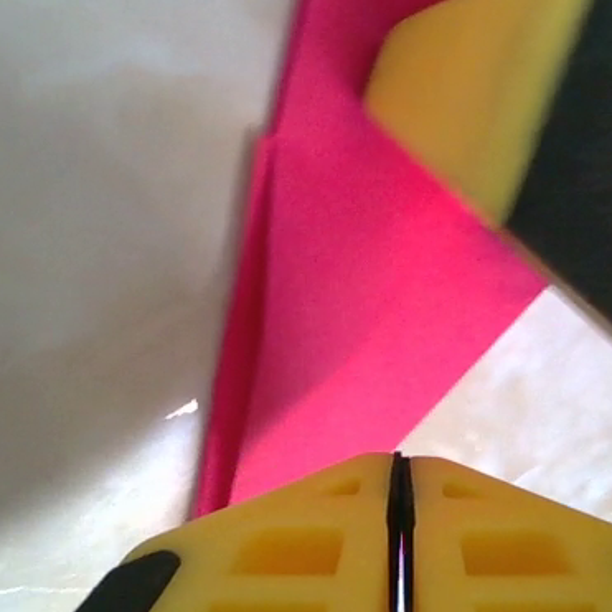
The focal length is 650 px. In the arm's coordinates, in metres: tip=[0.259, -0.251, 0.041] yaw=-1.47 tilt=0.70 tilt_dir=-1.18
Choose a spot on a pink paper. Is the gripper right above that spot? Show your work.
Pink paper: at (373, 289)
Spot straight below the gripper: (299, 405)
Error right in the image ~ 0.017 m
Error up in the image ~ 0.019 m
Image right, in the arm's axes = (cos(yaw), sin(yaw)) = (cos(-1.47), sin(-1.47)) = (0.101, -0.995)
Image up, in the arm's axes = (-sin(yaw), cos(yaw)) = (0.995, 0.101)
Move = error right * image right + error up * image up = 0.017 * (0.101, -0.995) + 0.019 * (0.995, 0.101) = (0.021, -0.015) m
Goal = tip + move = (0.259, -0.251) + (0.021, -0.015) = (0.280, -0.266) m
Length of the move = sqrt(0.021**2 + (-0.015)**2) = 0.026 m
Lined up (within 0.02 m)? 0.026 >= 0.02, so no
